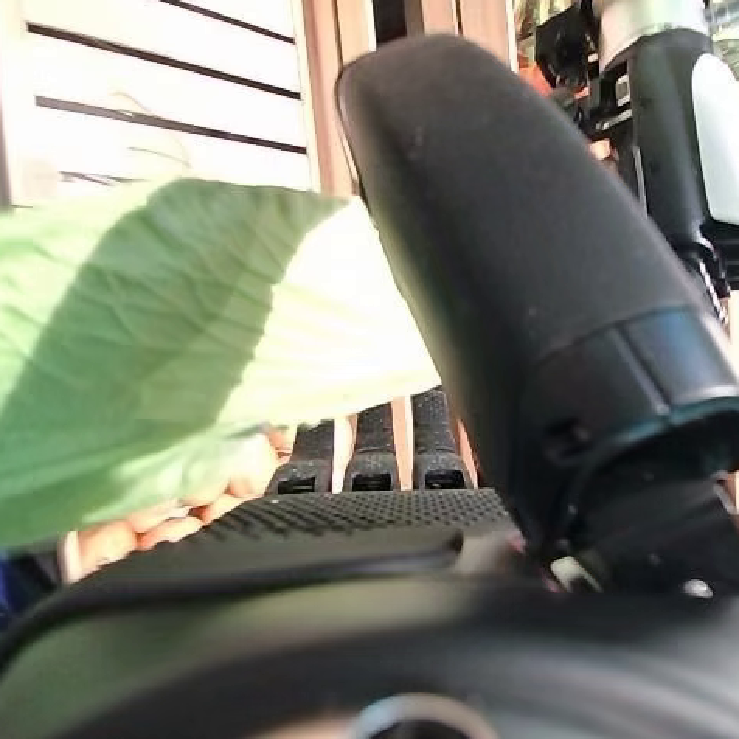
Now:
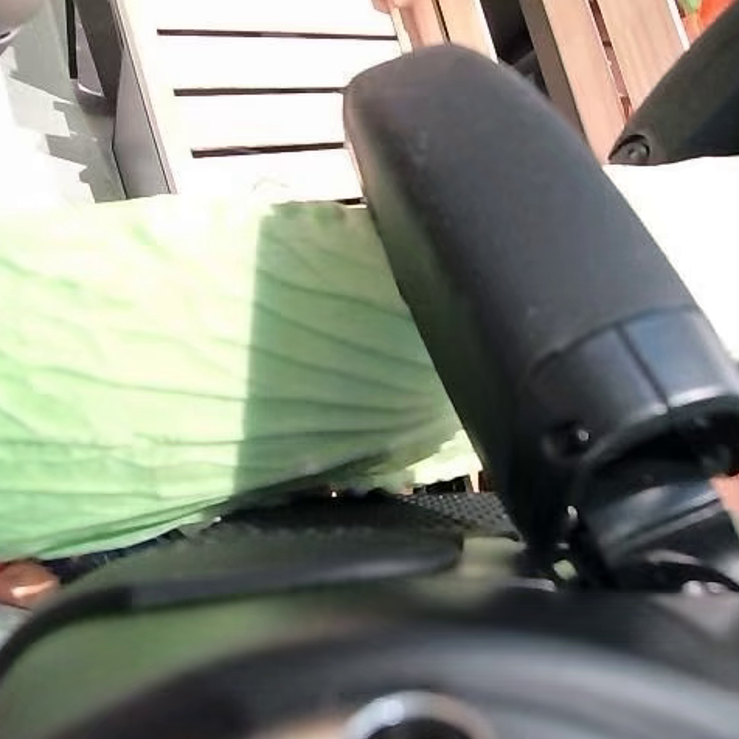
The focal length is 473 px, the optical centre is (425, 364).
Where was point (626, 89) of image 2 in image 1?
hidden
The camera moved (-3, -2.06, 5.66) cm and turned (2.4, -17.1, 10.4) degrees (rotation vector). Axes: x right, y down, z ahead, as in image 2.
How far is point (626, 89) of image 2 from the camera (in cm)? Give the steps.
Match in image 1: hidden, so can't triangulate
Estimated depth ≈ 41.9 cm
